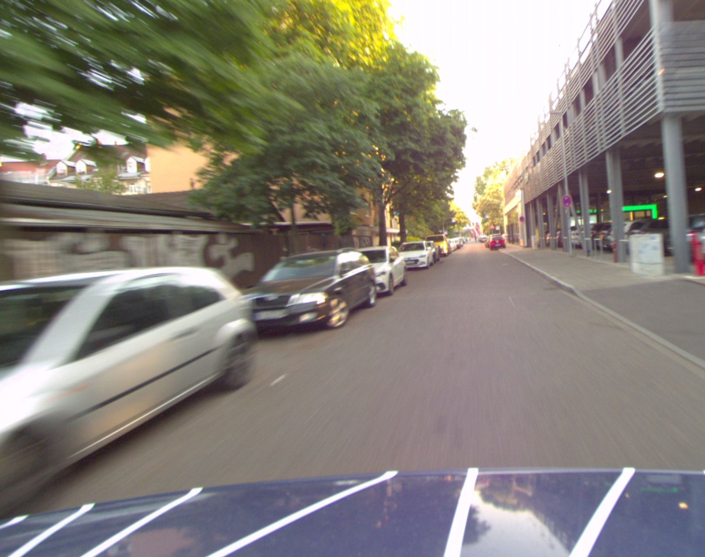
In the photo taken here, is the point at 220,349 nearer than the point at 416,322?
Yes

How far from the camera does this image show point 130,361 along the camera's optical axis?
14.0ft

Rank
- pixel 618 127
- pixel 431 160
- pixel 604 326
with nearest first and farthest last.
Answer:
pixel 604 326 → pixel 618 127 → pixel 431 160

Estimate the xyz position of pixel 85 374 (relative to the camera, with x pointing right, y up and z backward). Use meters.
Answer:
(-1.73, -0.63, -3.86)

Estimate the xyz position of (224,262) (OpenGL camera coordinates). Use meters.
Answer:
(-3.25, 0.50, -14.23)

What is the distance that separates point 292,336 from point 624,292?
735cm

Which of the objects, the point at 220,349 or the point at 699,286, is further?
the point at 699,286

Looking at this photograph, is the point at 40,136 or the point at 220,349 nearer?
the point at 220,349

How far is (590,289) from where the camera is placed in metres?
10.6

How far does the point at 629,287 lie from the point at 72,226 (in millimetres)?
11693

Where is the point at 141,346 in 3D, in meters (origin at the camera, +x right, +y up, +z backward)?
(-1.71, -0.56, -4.71)

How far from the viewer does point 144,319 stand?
4.68m

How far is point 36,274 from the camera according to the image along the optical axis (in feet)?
29.1

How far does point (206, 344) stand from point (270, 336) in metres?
3.12

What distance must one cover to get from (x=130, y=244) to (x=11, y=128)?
12.7ft

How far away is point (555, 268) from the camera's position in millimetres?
17005

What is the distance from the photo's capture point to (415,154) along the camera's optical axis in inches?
873

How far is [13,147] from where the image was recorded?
19.1ft

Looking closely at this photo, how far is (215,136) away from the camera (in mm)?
7756

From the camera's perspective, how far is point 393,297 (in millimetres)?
13778

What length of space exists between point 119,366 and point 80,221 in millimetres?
8101

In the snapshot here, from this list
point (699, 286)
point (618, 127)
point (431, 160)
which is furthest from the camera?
point (431, 160)

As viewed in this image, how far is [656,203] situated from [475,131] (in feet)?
87.4
